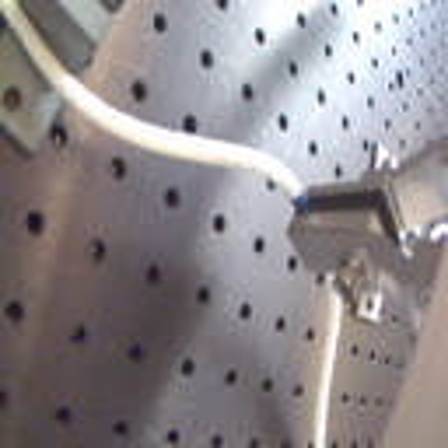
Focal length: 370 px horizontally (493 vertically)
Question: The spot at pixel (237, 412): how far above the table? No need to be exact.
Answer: 0 mm

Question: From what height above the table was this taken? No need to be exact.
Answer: 125 mm

